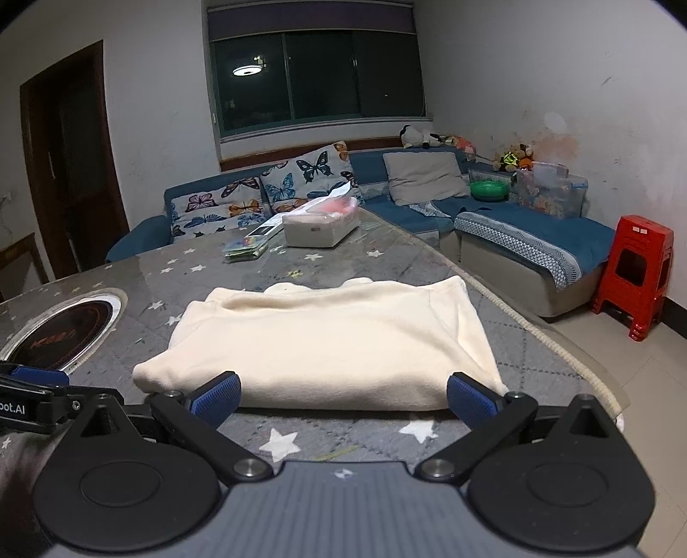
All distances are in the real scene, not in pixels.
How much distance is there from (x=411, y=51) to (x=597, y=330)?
10.085ft

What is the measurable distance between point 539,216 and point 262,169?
178.3 cm

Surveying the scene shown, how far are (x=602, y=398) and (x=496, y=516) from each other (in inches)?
8.38

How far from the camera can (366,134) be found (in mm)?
2607

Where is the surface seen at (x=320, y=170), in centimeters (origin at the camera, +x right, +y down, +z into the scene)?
(-15.3, -83.7, 198.6)

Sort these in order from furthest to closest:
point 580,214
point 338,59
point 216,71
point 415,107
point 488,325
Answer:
point 415,107 → point 338,59 → point 216,71 → point 580,214 → point 488,325

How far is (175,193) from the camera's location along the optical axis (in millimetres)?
1857

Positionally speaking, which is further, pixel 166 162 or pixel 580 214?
pixel 166 162

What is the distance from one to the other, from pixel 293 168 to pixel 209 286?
1750mm

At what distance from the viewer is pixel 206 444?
0.063 metres

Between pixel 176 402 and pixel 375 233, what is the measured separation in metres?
0.480

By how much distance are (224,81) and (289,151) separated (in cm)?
98.3

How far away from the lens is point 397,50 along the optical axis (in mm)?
2496

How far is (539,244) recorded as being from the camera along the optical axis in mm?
1227

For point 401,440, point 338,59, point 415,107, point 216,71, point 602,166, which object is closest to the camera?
point 401,440

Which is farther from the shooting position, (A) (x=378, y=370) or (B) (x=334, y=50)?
(B) (x=334, y=50)

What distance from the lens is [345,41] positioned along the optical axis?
234.6cm

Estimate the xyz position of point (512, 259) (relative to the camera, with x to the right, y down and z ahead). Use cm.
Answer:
(79.7, -18.0, 135.4)

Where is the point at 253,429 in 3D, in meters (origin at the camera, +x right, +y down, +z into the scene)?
(-0.061, 0.089, 0.195)

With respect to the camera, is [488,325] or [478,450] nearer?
[478,450]

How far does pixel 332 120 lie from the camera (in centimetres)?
254.3

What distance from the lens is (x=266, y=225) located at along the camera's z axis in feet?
1.995

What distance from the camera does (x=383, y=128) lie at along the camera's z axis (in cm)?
265.0
